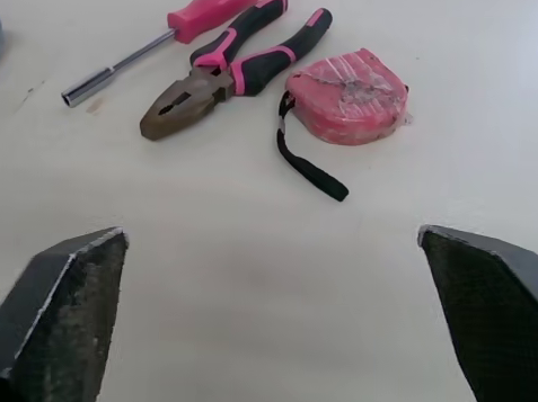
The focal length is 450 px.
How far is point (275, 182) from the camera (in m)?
0.213
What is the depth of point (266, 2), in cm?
29.4
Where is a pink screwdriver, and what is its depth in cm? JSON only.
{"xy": [175, 28], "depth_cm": 28.9}
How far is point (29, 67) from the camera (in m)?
0.278
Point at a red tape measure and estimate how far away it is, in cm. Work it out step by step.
Position in the image: (350, 97)
Opposite edges: (288, 77), (372, 141)
Span in pixels = √((372 − 288)² + (141 − 77)²) = 106 px
True span ≈ 5.7 cm
Depth = focal length × true span / span in pixels = 450 × 5.7 / 106 = 24.2 cm
